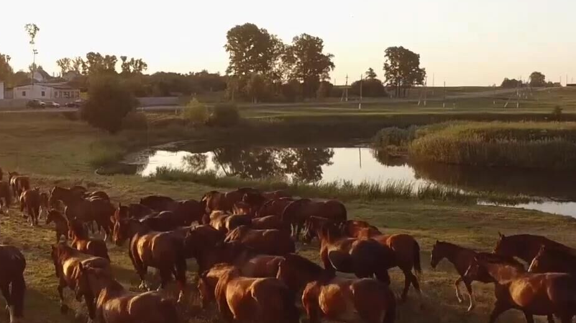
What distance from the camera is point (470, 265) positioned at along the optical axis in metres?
11.3

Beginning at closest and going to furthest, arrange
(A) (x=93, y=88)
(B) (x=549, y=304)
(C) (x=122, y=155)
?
1. (B) (x=549, y=304)
2. (C) (x=122, y=155)
3. (A) (x=93, y=88)

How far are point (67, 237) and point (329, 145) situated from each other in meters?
44.8

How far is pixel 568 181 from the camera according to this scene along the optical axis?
3622cm

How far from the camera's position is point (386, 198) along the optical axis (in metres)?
26.5

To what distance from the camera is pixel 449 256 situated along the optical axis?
1231cm

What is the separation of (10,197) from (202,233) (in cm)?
1081

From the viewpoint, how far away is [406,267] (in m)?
11.5

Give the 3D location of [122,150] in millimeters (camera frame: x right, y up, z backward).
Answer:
(-11910, 791, -48319)

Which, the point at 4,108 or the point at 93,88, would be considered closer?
the point at 93,88

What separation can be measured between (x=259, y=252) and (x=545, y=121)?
4772 centimetres

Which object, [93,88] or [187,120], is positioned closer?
[93,88]

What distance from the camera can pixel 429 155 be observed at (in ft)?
151

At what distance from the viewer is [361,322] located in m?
9.03

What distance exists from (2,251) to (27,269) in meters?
3.14

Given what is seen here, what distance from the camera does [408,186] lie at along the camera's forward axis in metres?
29.7

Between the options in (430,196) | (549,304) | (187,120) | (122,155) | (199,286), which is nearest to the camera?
(549,304)

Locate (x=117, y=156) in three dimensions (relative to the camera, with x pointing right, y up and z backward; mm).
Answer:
(-11370, 321, -44769)

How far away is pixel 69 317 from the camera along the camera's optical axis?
10.4 meters

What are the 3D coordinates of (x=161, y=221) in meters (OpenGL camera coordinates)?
(-2.61, -1.22, -13.91)

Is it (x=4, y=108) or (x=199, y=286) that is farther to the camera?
(x=4, y=108)

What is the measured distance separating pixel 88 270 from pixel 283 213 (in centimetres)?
709

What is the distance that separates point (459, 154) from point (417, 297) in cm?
3323
